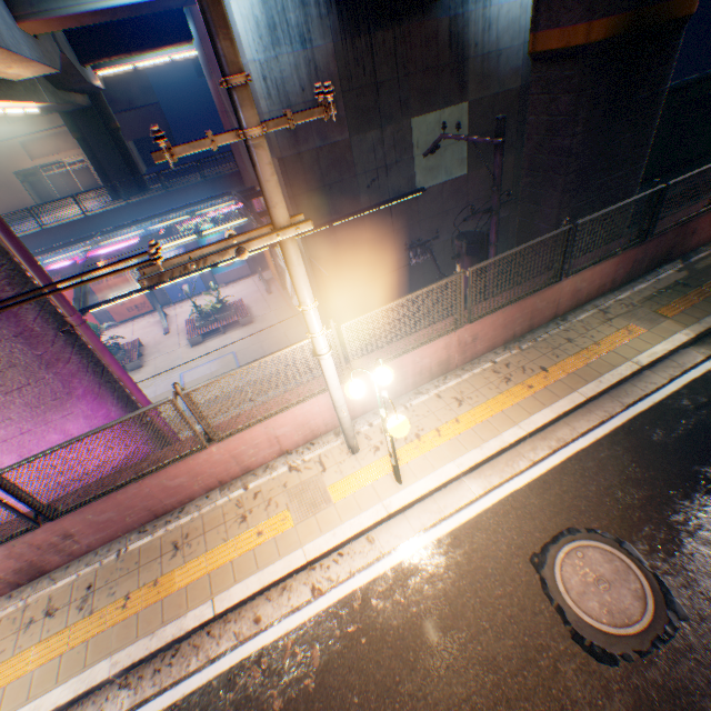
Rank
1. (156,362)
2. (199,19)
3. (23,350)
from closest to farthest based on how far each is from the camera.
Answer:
(23,350) → (199,19) → (156,362)

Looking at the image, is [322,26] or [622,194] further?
[322,26]

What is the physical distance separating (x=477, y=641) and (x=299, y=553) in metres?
2.56

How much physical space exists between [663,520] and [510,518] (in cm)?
199

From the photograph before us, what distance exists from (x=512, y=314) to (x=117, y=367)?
8.04 metres

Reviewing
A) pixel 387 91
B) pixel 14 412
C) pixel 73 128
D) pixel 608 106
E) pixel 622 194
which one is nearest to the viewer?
pixel 14 412

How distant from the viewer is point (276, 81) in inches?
502

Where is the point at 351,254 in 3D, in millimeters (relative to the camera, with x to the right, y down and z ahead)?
(-192, -4976, 17594)

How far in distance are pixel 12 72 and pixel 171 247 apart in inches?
255

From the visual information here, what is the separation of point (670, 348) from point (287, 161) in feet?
45.2

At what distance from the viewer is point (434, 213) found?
18.4m

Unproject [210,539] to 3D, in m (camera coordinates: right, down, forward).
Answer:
(-2.33, 2.96, 5.72)

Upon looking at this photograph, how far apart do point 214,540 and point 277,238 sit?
15.9 feet

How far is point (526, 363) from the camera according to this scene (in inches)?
289

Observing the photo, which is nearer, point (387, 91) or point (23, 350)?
point (23, 350)

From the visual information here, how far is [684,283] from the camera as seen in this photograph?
8.30 meters

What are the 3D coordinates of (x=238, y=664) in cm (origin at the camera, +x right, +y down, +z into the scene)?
(-151, 398, 458)

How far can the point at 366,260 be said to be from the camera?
18094 mm

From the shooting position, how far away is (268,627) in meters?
4.83

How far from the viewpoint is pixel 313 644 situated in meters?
4.59

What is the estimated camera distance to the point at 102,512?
560cm

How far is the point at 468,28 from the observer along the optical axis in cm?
1452

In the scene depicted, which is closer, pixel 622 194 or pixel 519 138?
pixel 622 194
